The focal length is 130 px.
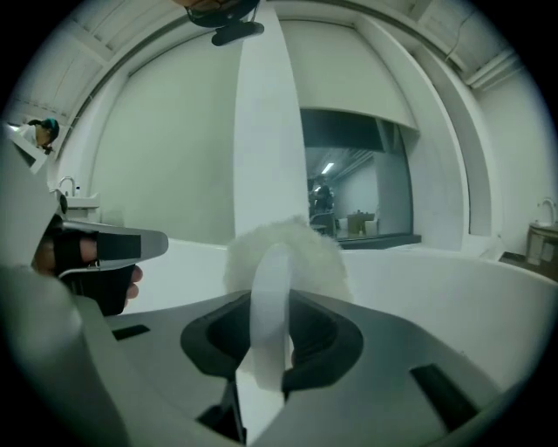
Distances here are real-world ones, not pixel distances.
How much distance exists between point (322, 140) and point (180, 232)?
979 millimetres

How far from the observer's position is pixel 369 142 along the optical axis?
2.548ft

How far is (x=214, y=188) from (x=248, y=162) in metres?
0.252

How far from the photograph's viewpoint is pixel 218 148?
50.8cm

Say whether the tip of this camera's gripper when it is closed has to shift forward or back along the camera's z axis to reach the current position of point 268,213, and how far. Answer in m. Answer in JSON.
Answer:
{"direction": "forward", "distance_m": 0.243}

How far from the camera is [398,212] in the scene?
786mm

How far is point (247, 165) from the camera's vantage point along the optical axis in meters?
0.346

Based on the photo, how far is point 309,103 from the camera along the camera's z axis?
450 mm

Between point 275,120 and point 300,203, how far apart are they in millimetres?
272

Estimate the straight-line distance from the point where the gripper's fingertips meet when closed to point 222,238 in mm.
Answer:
475

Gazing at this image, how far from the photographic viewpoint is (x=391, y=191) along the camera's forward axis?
0.834m

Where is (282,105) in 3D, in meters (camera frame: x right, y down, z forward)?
(0.006, -0.385, 0.337)

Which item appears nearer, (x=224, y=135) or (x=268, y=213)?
(x=268, y=213)

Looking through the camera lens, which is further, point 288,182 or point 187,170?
point 187,170

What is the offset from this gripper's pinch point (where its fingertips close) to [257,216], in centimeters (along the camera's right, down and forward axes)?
(-5.4, -7.4, 24.3)

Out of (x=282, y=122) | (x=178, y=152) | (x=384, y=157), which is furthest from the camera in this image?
(x=384, y=157)

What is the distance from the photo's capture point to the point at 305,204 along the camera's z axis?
34.7 cm

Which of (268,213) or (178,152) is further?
(178,152)

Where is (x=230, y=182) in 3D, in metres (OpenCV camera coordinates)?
(-0.206, -0.178, 0.514)

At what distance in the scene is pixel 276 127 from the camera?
0.341 m

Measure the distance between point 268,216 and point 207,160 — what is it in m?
0.424

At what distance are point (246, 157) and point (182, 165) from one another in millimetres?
404

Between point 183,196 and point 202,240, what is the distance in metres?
0.219

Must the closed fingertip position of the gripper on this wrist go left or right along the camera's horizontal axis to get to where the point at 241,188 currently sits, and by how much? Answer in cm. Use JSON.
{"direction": "left", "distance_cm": 10.1}

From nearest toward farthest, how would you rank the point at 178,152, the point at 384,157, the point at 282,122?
1. the point at 282,122
2. the point at 178,152
3. the point at 384,157

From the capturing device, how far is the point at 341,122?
76.5 centimetres

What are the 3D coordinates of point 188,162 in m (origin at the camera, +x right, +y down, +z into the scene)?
(-0.423, -0.288, 0.504)
